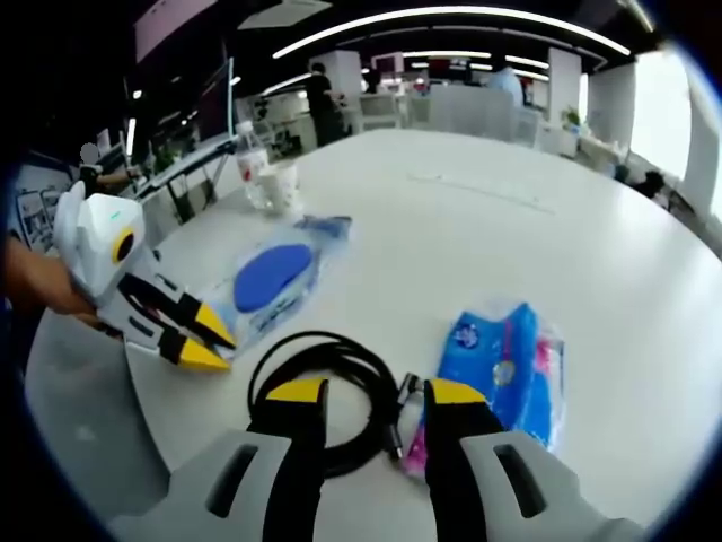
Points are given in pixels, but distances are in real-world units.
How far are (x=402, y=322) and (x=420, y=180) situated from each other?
12.98 inches

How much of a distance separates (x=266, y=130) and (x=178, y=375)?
5270 millimetres

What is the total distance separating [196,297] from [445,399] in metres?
0.312

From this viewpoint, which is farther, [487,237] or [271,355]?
[487,237]

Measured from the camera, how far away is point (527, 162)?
532 millimetres

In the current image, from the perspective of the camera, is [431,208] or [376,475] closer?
[376,475]

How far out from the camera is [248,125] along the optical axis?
33.0cm

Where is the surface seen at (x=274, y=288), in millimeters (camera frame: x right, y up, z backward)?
(-103, -14, -241)

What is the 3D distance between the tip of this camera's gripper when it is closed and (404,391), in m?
0.030

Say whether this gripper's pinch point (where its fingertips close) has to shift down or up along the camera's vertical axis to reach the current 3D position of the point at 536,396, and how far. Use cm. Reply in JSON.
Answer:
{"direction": "down", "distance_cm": 3.2}

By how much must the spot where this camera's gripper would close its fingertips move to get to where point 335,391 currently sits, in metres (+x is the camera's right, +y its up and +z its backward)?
(-0.038, -0.032, -0.036)

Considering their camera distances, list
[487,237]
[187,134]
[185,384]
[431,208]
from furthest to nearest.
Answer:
[187,134]
[431,208]
[487,237]
[185,384]

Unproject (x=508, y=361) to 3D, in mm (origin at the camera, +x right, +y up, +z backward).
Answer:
(96, -61, -141)

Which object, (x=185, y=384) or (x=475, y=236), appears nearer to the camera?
(x=185, y=384)

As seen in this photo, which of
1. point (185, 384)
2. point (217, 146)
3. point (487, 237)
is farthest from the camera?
point (217, 146)

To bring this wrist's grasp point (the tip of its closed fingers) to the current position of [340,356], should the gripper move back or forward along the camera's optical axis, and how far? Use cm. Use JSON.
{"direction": "forward", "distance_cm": 4.9}

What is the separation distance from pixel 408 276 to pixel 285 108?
546.4 cm

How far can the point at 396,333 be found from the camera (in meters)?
0.197

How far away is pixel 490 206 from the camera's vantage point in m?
0.342

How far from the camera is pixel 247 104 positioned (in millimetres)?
3807

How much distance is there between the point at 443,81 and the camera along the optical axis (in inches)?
90.73

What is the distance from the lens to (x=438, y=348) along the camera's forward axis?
182 mm

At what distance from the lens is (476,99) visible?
33.96 inches

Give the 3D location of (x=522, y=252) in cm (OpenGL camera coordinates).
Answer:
(18.9, 2.8, -25.4)

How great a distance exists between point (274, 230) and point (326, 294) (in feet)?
0.586

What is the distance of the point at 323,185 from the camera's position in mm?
467

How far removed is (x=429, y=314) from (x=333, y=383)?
102 millimetres
